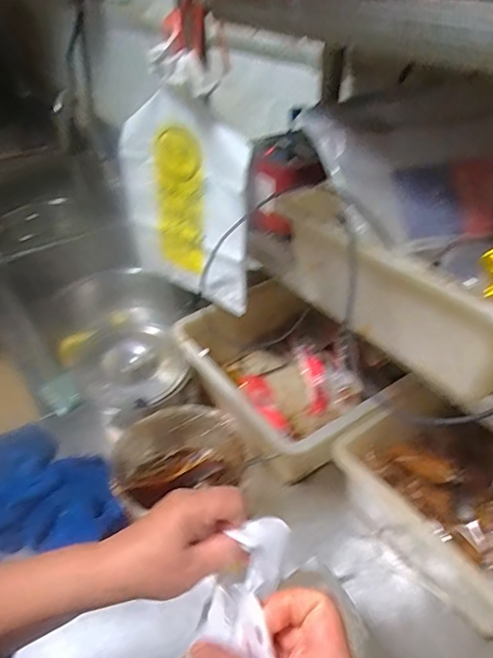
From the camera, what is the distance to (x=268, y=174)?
2.113 ft

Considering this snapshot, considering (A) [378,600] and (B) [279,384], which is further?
(B) [279,384]

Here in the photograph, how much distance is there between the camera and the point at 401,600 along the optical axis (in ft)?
1.941

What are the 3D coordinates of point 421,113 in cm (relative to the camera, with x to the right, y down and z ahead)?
(20.5, -25.2, 57.2)

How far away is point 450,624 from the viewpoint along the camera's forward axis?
22.58 inches

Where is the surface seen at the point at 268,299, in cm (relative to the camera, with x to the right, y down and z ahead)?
(4.1, -5.5, 91.9)

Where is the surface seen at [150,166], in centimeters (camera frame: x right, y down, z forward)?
(-14.9, -25.2, 75.4)

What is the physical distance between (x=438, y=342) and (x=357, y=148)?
9.60 inches

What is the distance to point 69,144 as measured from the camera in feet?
6.328

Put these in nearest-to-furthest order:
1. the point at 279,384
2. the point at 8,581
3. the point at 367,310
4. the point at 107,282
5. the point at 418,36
1. the point at 8,581
2. the point at 418,36
3. the point at 367,310
4. the point at 279,384
5. the point at 107,282

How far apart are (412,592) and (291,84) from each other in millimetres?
999

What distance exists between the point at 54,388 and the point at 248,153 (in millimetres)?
503

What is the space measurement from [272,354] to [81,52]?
118.7cm

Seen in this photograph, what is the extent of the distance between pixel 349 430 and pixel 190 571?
33.7 cm

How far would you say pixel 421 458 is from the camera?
25.52 inches

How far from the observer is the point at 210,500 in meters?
0.362

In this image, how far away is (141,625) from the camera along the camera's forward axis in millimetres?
565

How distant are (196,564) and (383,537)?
390 millimetres

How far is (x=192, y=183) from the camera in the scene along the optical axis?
0.707m

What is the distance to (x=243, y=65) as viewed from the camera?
3.291 feet

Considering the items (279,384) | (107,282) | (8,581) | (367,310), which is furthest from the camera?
(107,282)

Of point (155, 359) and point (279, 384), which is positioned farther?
point (279, 384)
